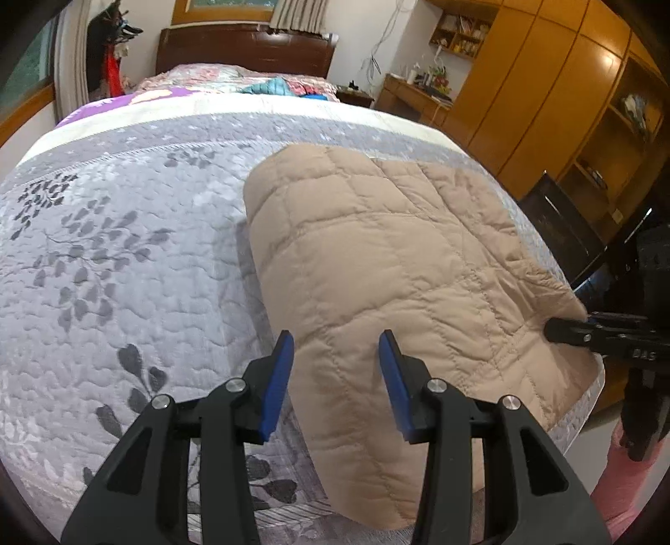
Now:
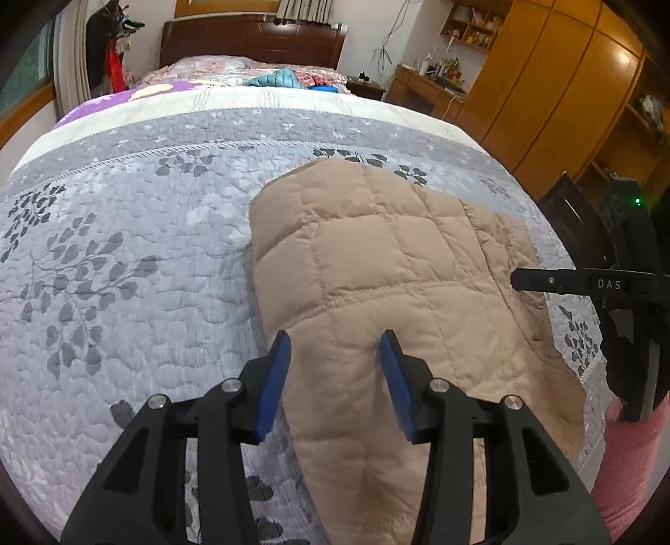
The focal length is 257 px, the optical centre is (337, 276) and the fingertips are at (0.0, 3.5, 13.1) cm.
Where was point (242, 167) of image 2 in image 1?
[241, 161]
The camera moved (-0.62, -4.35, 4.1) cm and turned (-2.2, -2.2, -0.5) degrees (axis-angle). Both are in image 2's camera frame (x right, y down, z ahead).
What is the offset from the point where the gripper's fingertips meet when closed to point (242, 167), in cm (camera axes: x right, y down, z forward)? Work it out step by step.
Same point in image 1: (241, 161)
Lens distortion: too large to triangulate
Depth by eye ≈ 28.9 cm
Right of the camera ≈ -12.1 cm
Down from the camera ≈ -13.8 cm
Offset = (right, down, depth) - fingertips = (-12.1, -13.8, 28.9) - (0.0, 3.5, 13.1) = (-12.1, -17.3, 15.8) cm
Between the fingers? no
